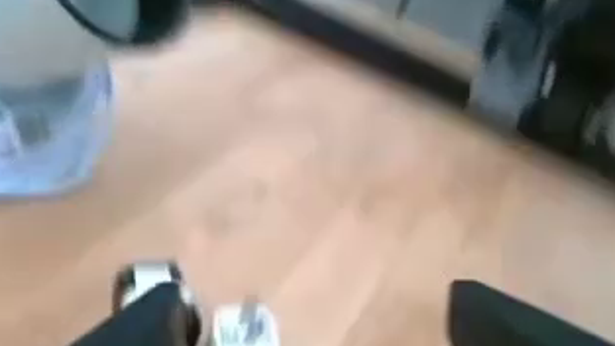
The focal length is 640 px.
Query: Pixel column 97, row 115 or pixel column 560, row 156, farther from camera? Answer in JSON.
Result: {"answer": "pixel column 560, row 156"}
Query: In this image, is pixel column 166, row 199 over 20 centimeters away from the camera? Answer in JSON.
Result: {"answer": true}
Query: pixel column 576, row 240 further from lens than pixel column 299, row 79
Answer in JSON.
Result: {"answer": false}
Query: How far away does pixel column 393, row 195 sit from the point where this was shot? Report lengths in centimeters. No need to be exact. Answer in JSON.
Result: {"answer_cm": 48}
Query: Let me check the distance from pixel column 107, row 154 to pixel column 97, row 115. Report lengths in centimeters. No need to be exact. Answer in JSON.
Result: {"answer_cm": 3}
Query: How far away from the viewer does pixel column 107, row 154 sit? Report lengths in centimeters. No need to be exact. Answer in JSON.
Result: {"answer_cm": 41}
